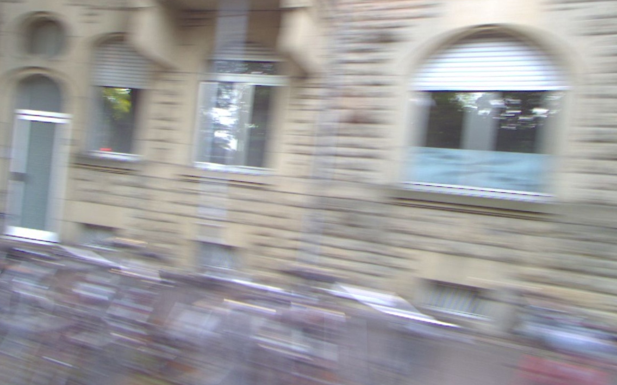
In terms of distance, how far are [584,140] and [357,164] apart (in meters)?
2.74

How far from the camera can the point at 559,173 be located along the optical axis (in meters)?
6.36

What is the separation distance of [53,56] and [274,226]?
17.1 feet

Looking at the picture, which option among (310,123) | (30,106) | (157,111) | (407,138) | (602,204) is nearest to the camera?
(602,204)

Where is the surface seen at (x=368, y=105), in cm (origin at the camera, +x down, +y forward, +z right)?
(-115, 746, 82)

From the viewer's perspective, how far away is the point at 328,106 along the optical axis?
7.75 meters

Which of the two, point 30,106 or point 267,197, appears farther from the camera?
point 30,106

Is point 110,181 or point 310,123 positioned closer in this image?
point 310,123

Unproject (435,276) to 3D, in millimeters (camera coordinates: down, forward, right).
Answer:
(1038, 6828, 1620)

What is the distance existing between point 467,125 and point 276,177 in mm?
4548

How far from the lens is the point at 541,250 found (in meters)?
6.28

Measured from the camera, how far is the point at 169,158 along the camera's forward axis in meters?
8.66

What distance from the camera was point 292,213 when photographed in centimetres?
794

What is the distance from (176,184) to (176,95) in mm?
1376

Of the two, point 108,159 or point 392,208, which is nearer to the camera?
point 392,208

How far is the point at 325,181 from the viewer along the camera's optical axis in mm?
7606

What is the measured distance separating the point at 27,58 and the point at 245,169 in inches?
176

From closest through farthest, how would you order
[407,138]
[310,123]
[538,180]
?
[538,180], [407,138], [310,123]

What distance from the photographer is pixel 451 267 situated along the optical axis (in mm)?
6759

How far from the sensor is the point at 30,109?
9.74m

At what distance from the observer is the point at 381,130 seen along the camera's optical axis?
7.31 meters

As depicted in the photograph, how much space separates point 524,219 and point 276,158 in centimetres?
360

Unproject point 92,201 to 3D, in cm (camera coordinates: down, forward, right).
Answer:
(14, 895, -364)
